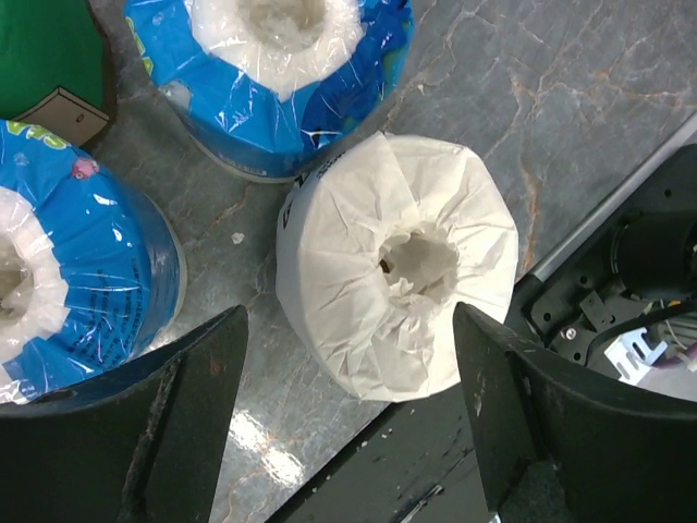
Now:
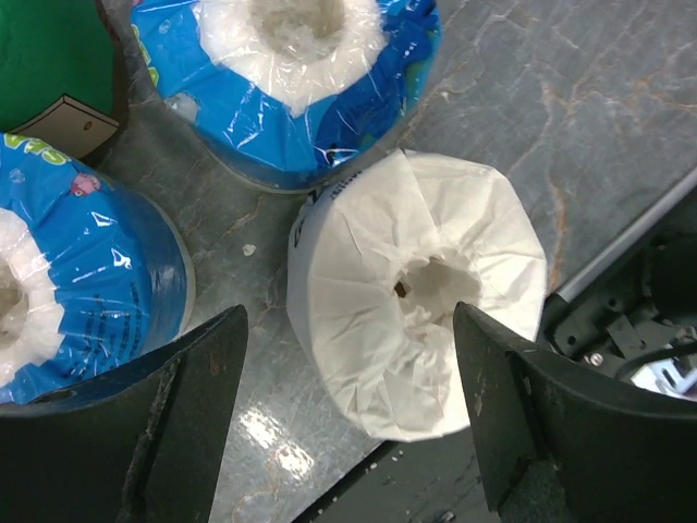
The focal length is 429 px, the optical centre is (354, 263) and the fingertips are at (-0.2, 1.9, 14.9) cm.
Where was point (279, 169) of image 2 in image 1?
[268, 151]
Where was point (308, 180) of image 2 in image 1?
[294, 167]
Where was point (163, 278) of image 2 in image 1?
[159, 260]
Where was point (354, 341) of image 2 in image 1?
[343, 308]
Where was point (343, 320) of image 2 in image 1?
[333, 289]
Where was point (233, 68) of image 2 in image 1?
[223, 57]
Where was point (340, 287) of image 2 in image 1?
[329, 258]
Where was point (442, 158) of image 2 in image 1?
[419, 139]
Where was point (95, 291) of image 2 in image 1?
[98, 267]
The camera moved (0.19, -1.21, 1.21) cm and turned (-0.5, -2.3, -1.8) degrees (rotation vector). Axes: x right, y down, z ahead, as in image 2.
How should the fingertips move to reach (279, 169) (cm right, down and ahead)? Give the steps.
In image 1: (268, 151)
Lens distortion: small
Without the rotation = (268, 151) rotated by (0.5, 2.3, 1.8) degrees = (289, 145)
Disparity in y = 145 - 169 = -24 px
Pixels from centre = 145 - 263 = -118 px
Depth = (focal length · move down - pixels from centre · move ahead) / disparity = (429 · (-1.21) - (-118) · 1.21) / (-24) = (-519.09 - (-142.78)) / (-24) = -376.31 / (-24) = 15.7 cm
Right of the camera = (x - centre x) · depth / focal length = (279 - 354) · 15.7 / 429 = -2.7 cm
Down from the camera = (y - centre y) · depth / focal length = (169 - 263) · 15.7 / 429 = -3.4 cm
From the fingertips = (right, down, depth) - fingertips = (-2.7, -3.4, 15.7) - (-0.2, 1.9, 14.9) = (-2.5, -5.3, 0.8) cm
Is that point where the fingertips would close? no
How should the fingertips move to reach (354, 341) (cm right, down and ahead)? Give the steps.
In image 1: (343, 308)
Lens distortion: small
Without the rotation = (343, 308) rotated by (0.5, 2.3, 1.8) degrees = (359, 304)
Disparity in y = 304 - 341 = -37 px
Pixels from centre = 304 - 263 = 41 px
Depth = (focal length · move down - pixels from centre · move ahead) / disparity = (429 · (-1.21) - 41 · 1.21) / (-37) = (-519.09 - 49.61) / (-37) = -568.7 / (-37) = 15.4 cm
Right of the camera = (x - centre x) · depth / focal length = (354 - 354) · 15.4 / 429 = 0.0 cm
Down from the camera = (y - centre y) · depth / focal length = (341 - 263) · 15.4 / 429 = 2.8 cm
From the fingertips = (right, down, depth) - fingertips = (0.0, 2.8, 15.4) - (-0.2, 1.9, 14.9) = (0.2, 0.9, 0.5) cm
Is that point where the fingertips would close? yes
